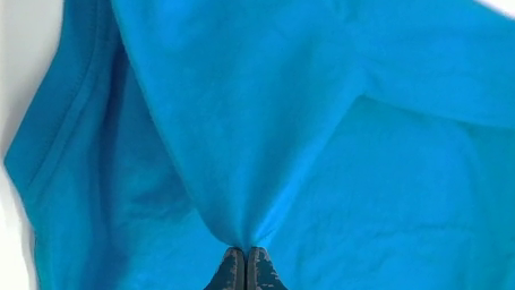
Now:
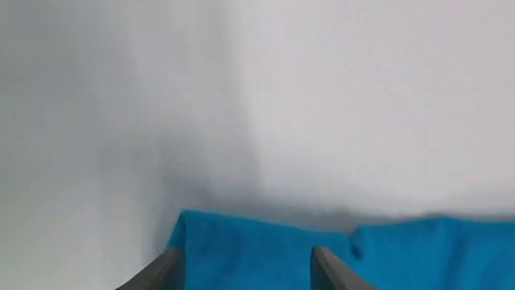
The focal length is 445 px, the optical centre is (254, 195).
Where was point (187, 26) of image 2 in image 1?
out of view
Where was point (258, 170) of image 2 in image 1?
out of view
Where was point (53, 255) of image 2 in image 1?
out of view
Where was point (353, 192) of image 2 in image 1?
out of view
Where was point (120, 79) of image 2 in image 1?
out of view
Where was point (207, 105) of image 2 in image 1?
out of view
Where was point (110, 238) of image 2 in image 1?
out of view
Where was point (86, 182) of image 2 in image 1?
out of view
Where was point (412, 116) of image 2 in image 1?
out of view
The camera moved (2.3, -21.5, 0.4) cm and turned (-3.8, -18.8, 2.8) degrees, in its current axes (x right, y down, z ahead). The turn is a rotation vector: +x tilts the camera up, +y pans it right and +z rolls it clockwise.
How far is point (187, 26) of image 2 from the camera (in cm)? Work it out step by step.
Match in image 1: out of view, so can't triangulate
Depth by eye ≈ 18.4 cm
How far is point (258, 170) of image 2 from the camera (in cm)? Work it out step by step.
Match in image 1: out of view, so can't triangulate
Depth by eye ≈ 20.6 cm
